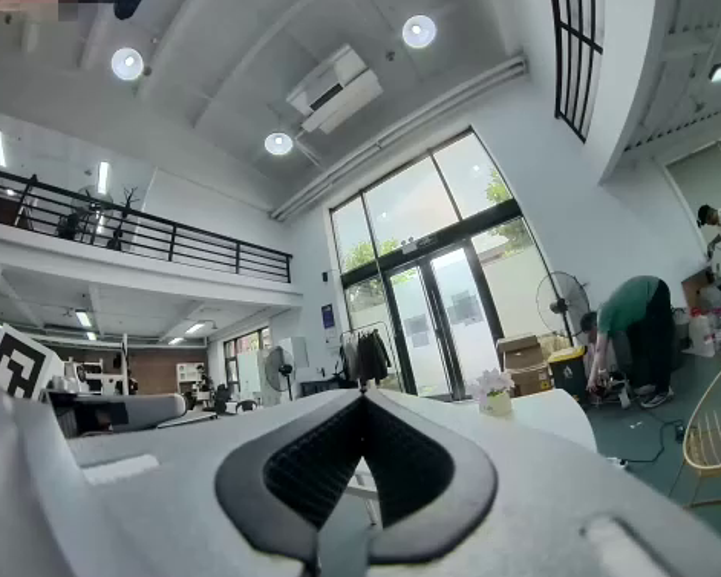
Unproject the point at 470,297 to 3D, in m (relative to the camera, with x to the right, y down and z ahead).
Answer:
(1.636, 0.147, 3.253)

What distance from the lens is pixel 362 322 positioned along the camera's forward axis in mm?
4354

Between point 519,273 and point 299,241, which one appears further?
point 299,241

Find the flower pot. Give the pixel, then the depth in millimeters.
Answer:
(496, 394), 721 millimeters

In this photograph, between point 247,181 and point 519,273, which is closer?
point 519,273

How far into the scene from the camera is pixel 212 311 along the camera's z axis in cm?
496.3

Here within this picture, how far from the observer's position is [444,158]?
3702 millimetres

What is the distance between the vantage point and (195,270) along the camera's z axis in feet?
10.75

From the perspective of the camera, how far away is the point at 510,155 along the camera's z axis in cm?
276.7

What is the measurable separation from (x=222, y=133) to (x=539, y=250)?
6.16 m

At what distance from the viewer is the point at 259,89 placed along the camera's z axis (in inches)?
128.24

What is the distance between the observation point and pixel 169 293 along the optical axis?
292.5 cm

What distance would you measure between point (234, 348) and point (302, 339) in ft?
12.07

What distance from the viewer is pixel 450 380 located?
3.26 metres

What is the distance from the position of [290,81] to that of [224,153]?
88.96 inches

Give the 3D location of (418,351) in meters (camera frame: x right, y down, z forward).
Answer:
(0.936, 1.022, 3.640)

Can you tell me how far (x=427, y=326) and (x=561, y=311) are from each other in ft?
6.31
